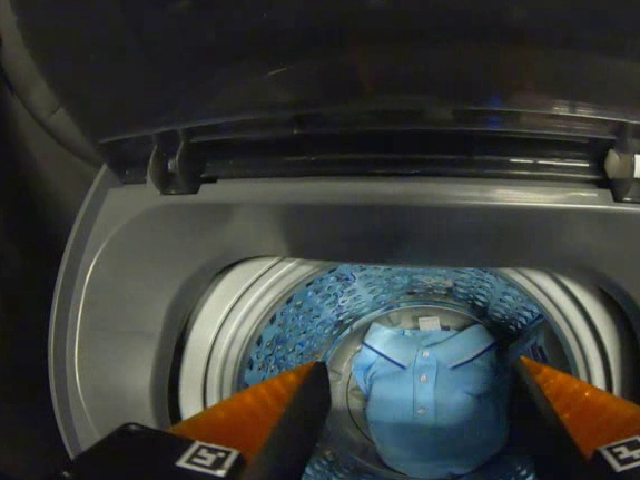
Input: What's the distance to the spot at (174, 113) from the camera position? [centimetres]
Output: About 16.1 cm.
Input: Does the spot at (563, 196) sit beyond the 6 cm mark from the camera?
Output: Yep
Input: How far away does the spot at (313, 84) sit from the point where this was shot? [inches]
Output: Estimated at 5.1 in.
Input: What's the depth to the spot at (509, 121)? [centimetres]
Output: Looks like 11.9 cm.
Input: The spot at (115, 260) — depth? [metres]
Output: It's roughly 0.196 m from the lens.
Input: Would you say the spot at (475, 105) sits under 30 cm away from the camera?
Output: Yep
